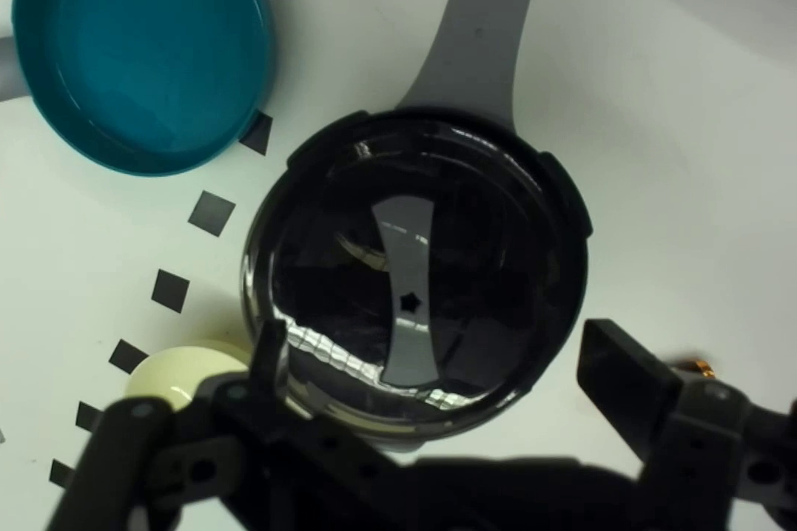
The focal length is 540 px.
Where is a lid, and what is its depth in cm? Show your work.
Pixel: (338, 310)
Edge pixels: (262, 204), (566, 340)
Apparent size = √((566 - 262)² + (340 - 204)²) = 333 px
Physical size ≈ 10.8 cm
Distance from the camera = focal length · physical size / apparent size = 540 · 10.8 / 333 = 17.5 cm
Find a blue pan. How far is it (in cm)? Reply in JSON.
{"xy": [146, 80], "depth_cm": 25.6}
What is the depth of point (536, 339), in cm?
17.7
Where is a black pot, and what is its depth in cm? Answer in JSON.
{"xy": [472, 60], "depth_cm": 16.7}
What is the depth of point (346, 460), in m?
0.088
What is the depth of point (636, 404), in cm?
13.0
